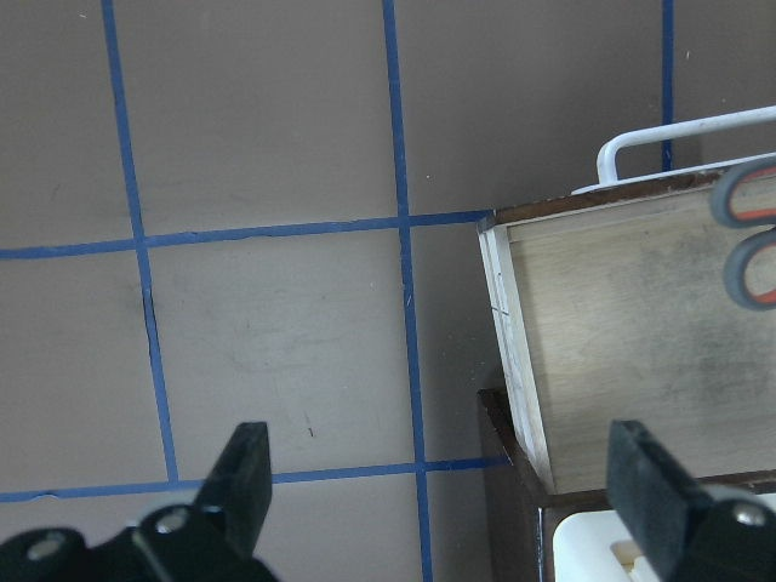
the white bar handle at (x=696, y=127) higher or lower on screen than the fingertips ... higher
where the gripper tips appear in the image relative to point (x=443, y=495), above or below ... above
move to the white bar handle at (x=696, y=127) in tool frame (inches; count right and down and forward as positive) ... (7.0, -3.9, 9.3)
